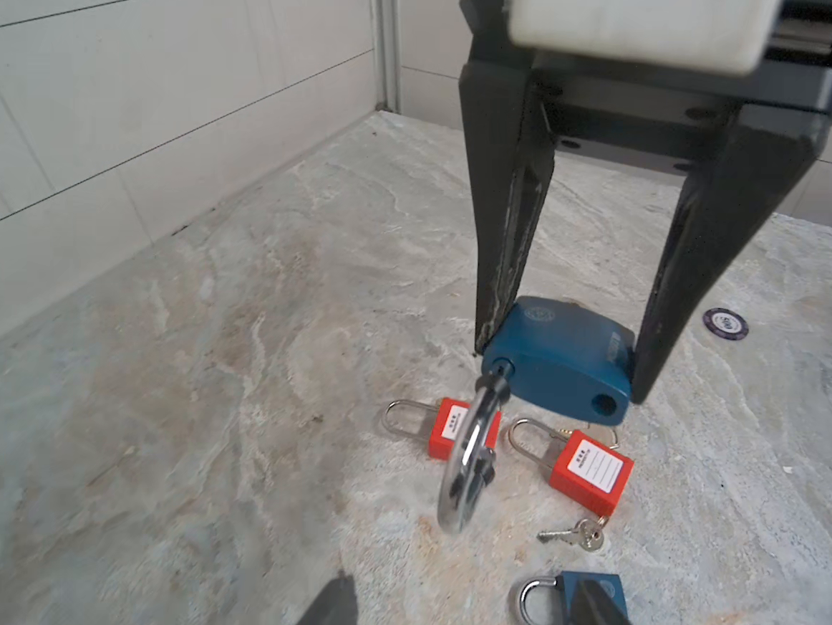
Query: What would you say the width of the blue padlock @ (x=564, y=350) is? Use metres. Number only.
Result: 0.041
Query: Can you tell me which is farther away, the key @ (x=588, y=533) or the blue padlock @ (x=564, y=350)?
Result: key
